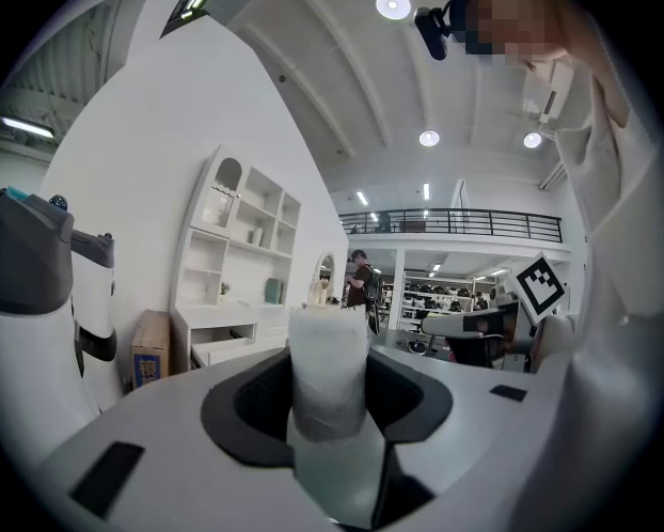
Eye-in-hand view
**Depth estimate for the surface at (296, 270), please. Report lengths in feet.**
6.6 ft

**So how far away from us is the surface at (435, 266) in this picture (feet)?**
17.4 ft

**Compared with the surface at (444, 298), is the surface at (207, 248) farther from the camera? Write 1 for yes and 0 for no.**
0

**The surface at (226, 229) and the surface at (252, 280): which is further from the camera?**
The surface at (252, 280)

**In this picture, how far from the camera is the surface at (319, 121) (feet)?**
13.0 ft

**how far is the surface at (319, 121) from the surface at (252, 280) in real life
Report lengths in feet.**
17.2 ft

